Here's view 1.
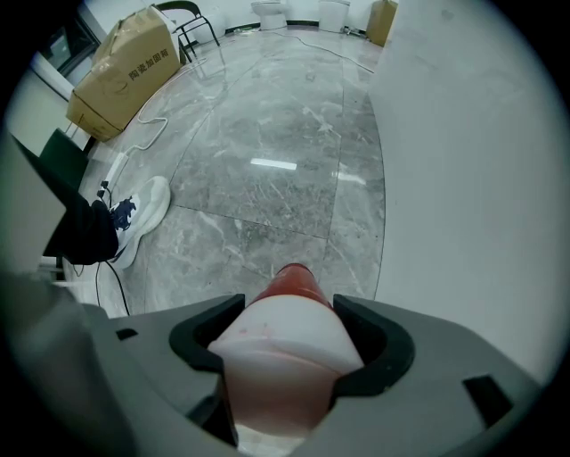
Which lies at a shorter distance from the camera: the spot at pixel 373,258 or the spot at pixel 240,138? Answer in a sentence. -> Out of the spot at pixel 373,258 and the spot at pixel 240,138, closest to the camera is the spot at pixel 373,258.
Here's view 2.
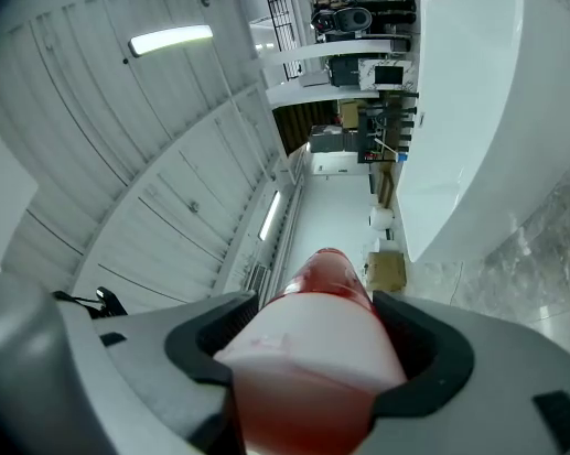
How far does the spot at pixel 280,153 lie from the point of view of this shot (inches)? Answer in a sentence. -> The image puts the spot at pixel 280,153 at a depth of 149.3 in.
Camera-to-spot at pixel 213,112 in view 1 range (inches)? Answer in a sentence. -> The spot at pixel 213,112 in view 1 has a depth from the camera of 12.3 in.
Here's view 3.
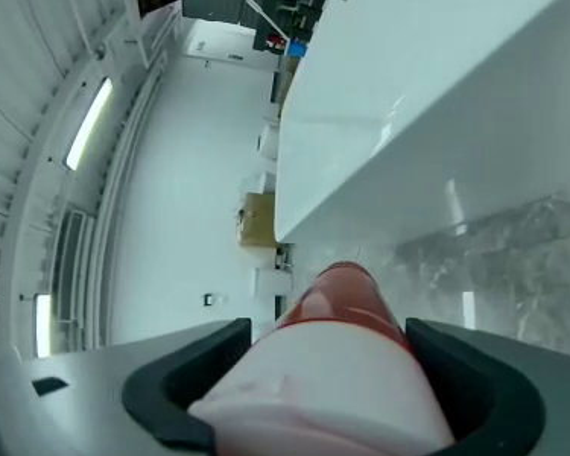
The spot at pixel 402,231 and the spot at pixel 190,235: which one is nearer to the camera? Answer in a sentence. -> Out of the spot at pixel 402,231 and the spot at pixel 190,235, closest to the camera is the spot at pixel 402,231.
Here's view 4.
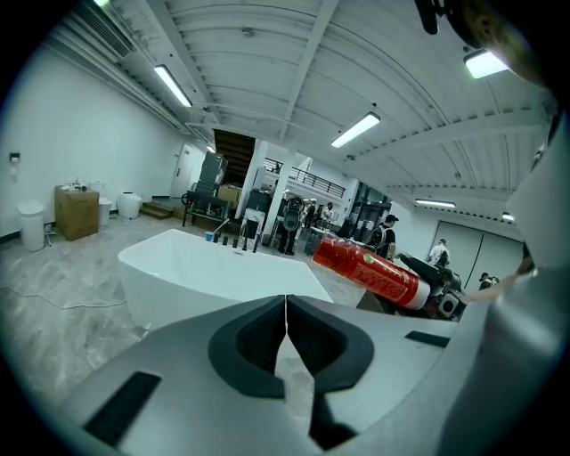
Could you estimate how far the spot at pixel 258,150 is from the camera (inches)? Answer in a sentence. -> The camera is separated from the spot at pixel 258,150 by 136.8 in.
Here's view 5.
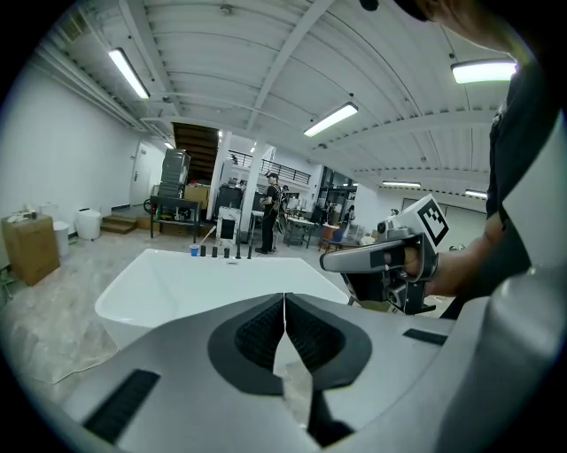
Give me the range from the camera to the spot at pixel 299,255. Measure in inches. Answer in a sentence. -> The spot at pixel 299,255 has a depth from the camera of 127.7 in.
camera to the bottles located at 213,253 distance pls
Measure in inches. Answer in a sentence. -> Relative to the camera, the bottles located at 213,253 sit at a depth of 41.2 in.
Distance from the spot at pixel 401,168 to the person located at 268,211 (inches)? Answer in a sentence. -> As the crow flies, the person located at 268,211 to the spot at pixel 401,168 is 147.6 in.
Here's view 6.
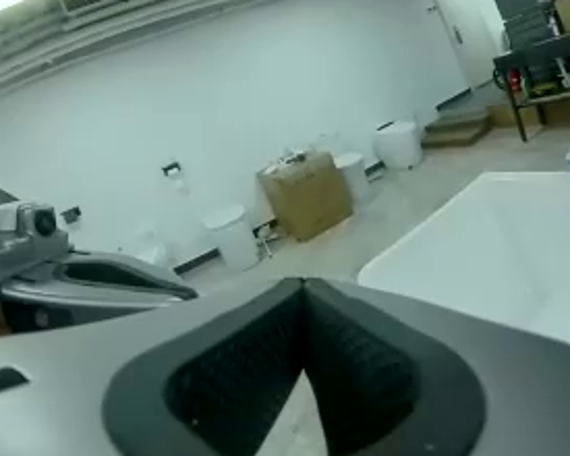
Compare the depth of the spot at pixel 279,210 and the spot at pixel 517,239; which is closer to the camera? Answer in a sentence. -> Between the spot at pixel 279,210 and the spot at pixel 517,239, the one more in the foreground is the spot at pixel 517,239.
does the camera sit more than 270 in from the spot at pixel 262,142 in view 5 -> no
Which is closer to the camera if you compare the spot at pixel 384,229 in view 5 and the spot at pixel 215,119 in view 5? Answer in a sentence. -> Of the spot at pixel 384,229 in view 5 and the spot at pixel 215,119 in view 5, the shallower in depth is the spot at pixel 384,229 in view 5.
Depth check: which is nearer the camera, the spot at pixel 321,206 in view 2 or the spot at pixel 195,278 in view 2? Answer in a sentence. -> Checking the spot at pixel 321,206 in view 2 against the spot at pixel 195,278 in view 2, the one with less depth is the spot at pixel 195,278 in view 2.
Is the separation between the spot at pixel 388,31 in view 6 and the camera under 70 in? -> no
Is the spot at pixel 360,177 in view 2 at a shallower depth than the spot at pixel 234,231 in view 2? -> no
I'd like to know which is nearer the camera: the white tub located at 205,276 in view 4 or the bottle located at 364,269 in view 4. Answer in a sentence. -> Of the white tub located at 205,276 in view 4 and the bottle located at 364,269 in view 4, the lower depth value goes to the bottle.
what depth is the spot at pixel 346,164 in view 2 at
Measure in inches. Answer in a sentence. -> The z-distance from the camera to the spot at pixel 346,164 in view 2 is 204.6 in.
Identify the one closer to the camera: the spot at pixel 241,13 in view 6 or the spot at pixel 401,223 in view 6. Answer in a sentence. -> Comparing the spot at pixel 241,13 in view 6 with the spot at pixel 401,223 in view 6, the nearer to the camera is the spot at pixel 401,223 in view 6.
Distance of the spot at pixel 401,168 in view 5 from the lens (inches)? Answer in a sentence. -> The z-distance from the camera to the spot at pixel 401,168 in view 5 is 107.9 in.
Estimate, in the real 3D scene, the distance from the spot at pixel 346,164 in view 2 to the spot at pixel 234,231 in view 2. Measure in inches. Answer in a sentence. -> From the spot at pixel 346,164 in view 2 to the spot at pixel 234,231 in view 2 it is 172.9 in.
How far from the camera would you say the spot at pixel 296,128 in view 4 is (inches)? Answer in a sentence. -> Seen from the camera, the spot at pixel 296,128 in view 4 lies at a depth of 103.4 in.
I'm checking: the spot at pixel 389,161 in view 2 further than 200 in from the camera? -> no
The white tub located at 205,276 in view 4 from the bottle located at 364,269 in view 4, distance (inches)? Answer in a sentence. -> Measured in 3D, the distance from the white tub located at 205,276 in view 4 to the bottle located at 364,269 in view 4 is 32.9 in.
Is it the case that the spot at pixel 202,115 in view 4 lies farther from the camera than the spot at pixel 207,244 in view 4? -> yes
